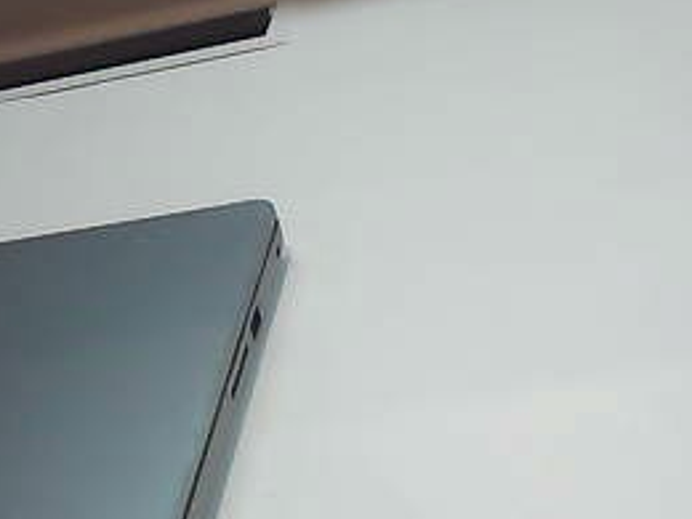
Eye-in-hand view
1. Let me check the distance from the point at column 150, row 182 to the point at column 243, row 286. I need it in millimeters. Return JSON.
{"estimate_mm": 154}
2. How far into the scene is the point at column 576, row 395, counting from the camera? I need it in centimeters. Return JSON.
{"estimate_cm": 33.2}
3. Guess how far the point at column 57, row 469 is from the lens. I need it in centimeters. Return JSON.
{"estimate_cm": 33.2}
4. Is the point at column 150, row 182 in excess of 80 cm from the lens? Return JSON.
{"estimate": false}
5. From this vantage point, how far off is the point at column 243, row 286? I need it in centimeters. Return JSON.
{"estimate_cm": 39.2}
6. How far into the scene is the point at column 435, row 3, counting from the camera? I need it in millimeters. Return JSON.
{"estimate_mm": 632}
